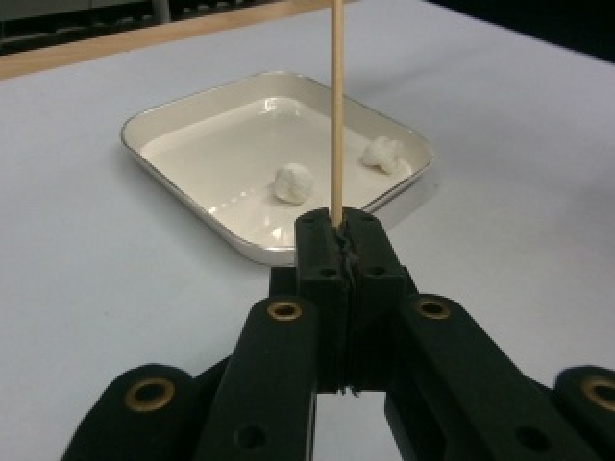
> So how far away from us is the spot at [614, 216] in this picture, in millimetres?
Approximately 263 millimetres.
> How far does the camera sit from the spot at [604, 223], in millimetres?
257 millimetres from the camera.
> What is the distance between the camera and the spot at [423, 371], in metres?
That's 0.063 metres.
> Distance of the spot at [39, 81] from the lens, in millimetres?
Roughly 317 millimetres from the viewpoint.
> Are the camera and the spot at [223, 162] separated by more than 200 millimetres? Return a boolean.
true
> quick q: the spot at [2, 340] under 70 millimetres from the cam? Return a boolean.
false
